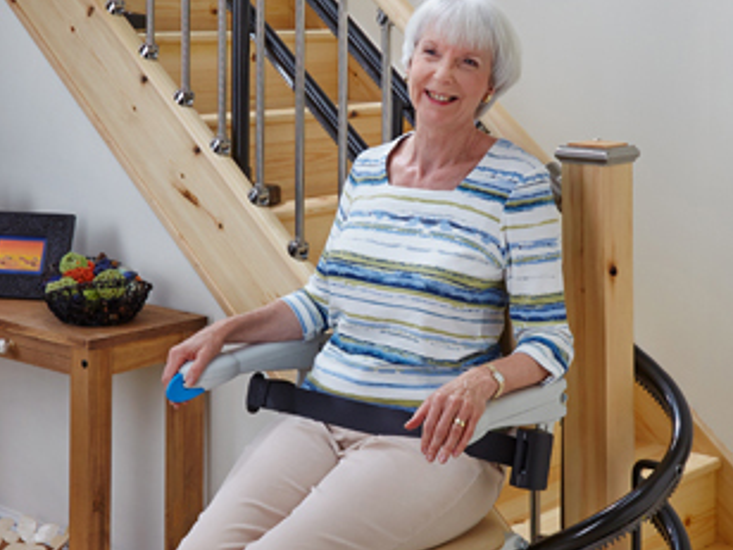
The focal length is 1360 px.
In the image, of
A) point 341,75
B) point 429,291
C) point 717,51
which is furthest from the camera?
point 717,51

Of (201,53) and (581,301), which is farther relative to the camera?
(201,53)

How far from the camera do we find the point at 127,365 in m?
2.64

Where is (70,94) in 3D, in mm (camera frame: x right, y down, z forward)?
(-609, -377, 2944)

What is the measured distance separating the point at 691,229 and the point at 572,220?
3.51 feet

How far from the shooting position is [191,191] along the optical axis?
2683mm

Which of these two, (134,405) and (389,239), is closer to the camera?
(389,239)

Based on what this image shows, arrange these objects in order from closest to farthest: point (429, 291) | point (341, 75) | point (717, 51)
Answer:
point (429, 291) < point (341, 75) < point (717, 51)

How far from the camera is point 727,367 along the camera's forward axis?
296 centimetres

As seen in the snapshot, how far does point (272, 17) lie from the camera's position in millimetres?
3868

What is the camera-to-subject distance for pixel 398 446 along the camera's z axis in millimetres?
1878

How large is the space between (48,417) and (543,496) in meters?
1.12

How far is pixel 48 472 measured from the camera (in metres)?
3.14

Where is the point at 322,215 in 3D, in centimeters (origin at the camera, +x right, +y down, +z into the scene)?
(-9, -12, 278)

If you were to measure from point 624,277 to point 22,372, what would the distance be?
5.47 ft

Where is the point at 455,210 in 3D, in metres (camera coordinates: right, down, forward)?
(0.12, -0.09, 1.88)

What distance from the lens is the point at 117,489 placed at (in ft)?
9.75

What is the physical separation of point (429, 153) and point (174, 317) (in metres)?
0.95

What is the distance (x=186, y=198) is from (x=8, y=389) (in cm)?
81

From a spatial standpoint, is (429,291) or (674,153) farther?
(674,153)

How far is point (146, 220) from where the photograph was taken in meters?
2.83

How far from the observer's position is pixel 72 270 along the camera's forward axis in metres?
2.66

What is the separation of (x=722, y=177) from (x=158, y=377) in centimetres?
127
